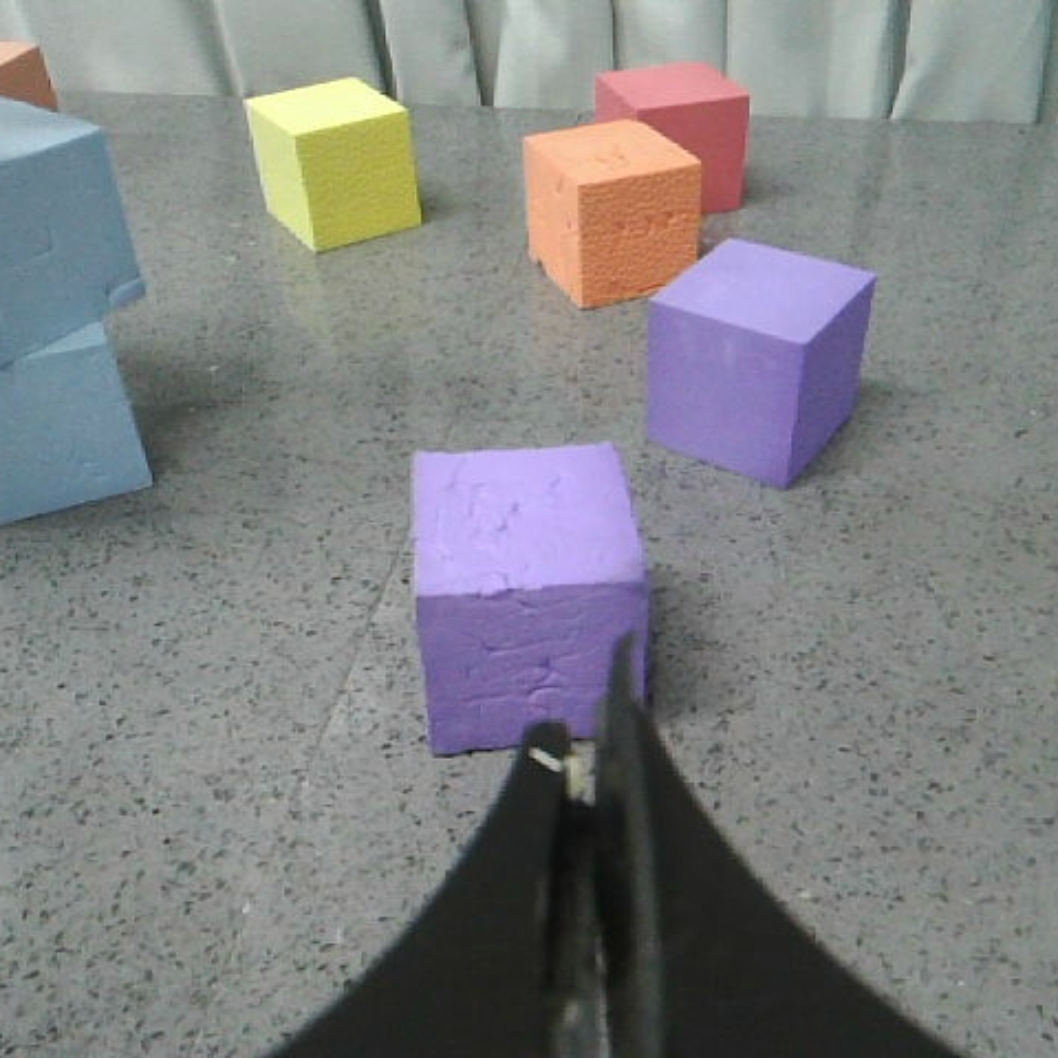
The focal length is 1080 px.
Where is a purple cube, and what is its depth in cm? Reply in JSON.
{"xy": [757, 336], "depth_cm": 35.8}
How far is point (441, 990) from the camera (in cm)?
6.8
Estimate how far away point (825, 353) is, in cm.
37.0
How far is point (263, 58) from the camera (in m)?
0.72
